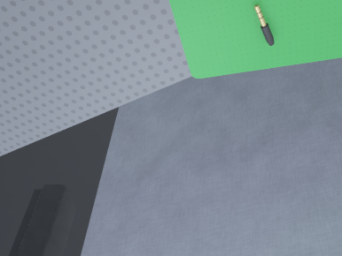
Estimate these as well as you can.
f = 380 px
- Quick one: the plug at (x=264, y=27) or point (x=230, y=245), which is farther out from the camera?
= point (x=230, y=245)
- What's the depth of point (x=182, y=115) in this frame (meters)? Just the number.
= 1.021
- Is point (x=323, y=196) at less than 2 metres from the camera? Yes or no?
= yes
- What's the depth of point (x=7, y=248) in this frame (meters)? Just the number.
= 2.445
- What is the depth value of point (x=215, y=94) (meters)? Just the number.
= 1.004
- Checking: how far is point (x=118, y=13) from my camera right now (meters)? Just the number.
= 0.489
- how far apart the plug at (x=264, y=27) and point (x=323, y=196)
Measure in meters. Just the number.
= 0.338
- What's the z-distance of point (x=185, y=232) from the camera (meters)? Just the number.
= 0.766
